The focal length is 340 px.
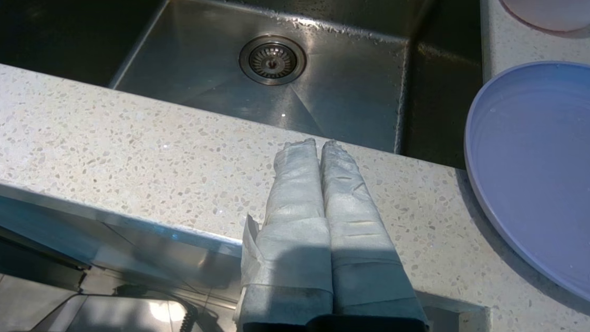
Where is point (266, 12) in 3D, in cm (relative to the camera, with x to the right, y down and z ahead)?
(-5.8, -30.4, 67.5)

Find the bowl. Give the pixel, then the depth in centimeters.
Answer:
(556, 3), 32.3 centimeters

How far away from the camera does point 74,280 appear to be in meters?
1.068

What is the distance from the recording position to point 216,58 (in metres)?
0.623

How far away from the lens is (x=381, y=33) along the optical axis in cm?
64.7

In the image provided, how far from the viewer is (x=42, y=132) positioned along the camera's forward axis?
264 millimetres

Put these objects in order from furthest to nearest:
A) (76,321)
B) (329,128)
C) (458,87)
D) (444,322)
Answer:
(76,321) → (329,128) → (458,87) → (444,322)

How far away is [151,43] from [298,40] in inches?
10.84

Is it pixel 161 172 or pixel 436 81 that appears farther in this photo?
pixel 436 81

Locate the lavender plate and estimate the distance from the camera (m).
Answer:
(551,171), 0.259 m

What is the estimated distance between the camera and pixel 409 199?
248 mm

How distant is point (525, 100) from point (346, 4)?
41.8 cm

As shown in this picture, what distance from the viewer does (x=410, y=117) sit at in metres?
0.544

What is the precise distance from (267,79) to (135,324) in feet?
2.150

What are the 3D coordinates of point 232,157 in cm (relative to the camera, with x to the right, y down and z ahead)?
(-4.9, -0.7, 26.2)

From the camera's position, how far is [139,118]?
0.903 ft

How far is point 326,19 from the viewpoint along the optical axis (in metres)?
0.658

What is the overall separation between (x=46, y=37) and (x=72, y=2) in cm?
7.0
